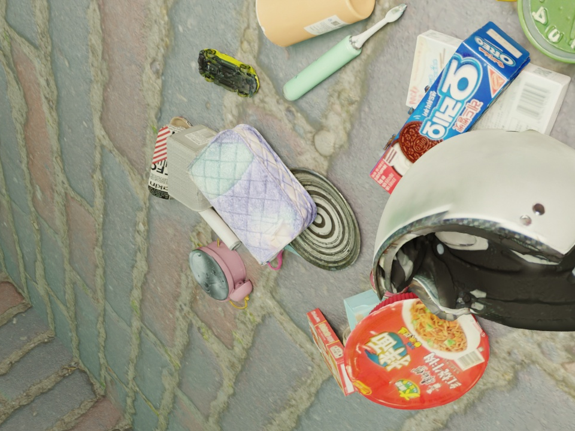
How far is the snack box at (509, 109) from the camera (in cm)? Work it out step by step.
Endpoints: (412, 64), (558, 113)
Actual size ≈ 15.9 cm
Size in the image = √((558 - 412)² + (113 - 64)²) = 154 px
Focal length ≈ 550 px
Depth = focal length × actual size / size in the image = 550 × 15.9 / 154 = 56.8 cm
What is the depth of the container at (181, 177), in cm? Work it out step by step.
Endpoints: (199, 124), (193, 210)
Actual size ≈ 14.7 cm
Size in the image = √((199 - 193)² + (210 - 124)²) = 86 px
Depth = focal length × actual size / size in the image = 550 × 14.7 / 86 = 94.0 cm
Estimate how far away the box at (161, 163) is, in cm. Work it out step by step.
Endpoints: (178, 116), (155, 196)
Actual size ≈ 15.4 cm
Size in the image = √((178 - 155)² + (196 - 116)²) = 83 px
Depth = focal length × actual size / size in the image = 550 × 15.4 / 83 = 102.0 cm
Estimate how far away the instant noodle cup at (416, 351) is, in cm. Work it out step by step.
Endpoints: (343, 351), (489, 351)
Actual size ≈ 19.8 cm
Size in the image = 489 - 343 = 146 px
Depth = focal length × actual size / size in the image = 550 × 19.8 / 146 = 74.6 cm
